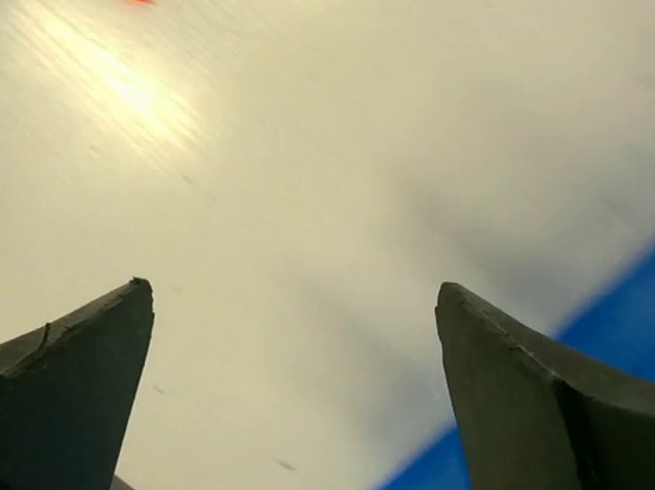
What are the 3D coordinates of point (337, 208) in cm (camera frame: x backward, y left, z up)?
(-30.6, -0.6, 2.1)

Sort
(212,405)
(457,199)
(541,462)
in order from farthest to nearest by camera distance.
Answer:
(212,405) → (457,199) → (541,462)

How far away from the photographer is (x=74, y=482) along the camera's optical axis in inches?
4.05

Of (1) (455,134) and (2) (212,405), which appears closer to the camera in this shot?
(1) (455,134)

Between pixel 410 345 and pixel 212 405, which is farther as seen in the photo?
pixel 212 405

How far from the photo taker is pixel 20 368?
8.7cm

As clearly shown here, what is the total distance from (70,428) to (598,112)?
28.1 cm

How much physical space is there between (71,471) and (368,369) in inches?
9.70

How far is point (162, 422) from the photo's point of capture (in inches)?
14.02

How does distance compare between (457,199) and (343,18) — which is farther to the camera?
(457,199)

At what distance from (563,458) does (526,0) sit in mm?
255

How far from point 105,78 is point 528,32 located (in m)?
0.225

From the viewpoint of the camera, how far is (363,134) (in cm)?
29.4

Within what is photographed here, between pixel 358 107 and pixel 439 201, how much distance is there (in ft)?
0.221

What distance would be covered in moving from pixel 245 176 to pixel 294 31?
82mm

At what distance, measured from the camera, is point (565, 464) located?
75mm

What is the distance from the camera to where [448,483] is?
30.6 cm

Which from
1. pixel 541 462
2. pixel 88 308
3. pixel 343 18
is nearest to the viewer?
pixel 541 462

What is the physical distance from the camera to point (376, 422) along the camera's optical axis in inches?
13.58

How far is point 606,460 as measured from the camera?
0.212 feet

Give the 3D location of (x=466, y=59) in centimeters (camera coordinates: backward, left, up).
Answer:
(-27.9, -7.1, 9.6)

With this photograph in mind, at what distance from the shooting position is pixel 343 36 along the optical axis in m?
0.280

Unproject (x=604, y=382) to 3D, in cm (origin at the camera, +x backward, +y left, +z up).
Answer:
(-8.3, -4.1, -2.0)
